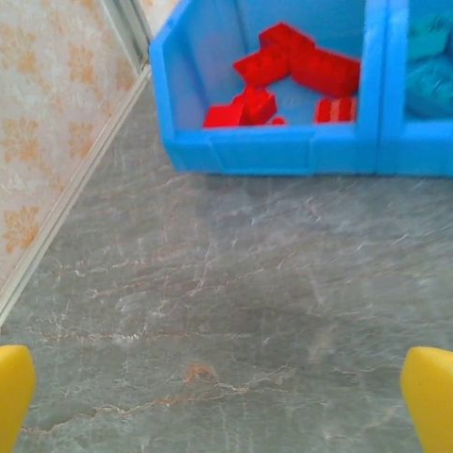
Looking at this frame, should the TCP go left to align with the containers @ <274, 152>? Nope
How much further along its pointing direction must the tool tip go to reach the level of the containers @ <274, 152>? Estimated 18.9 cm.
